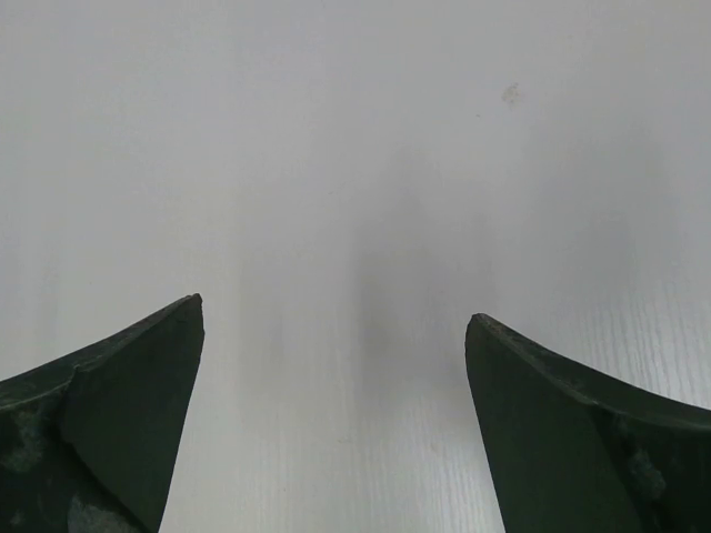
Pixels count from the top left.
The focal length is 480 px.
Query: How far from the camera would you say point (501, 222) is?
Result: 0.265m
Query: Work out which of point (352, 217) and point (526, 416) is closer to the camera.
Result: Point (526, 416)
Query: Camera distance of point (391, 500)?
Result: 0.257m
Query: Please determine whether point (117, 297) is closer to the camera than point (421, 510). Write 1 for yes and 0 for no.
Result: 0
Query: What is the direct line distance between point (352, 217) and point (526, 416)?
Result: 0.204m
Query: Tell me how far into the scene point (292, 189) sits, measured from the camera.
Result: 0.310m
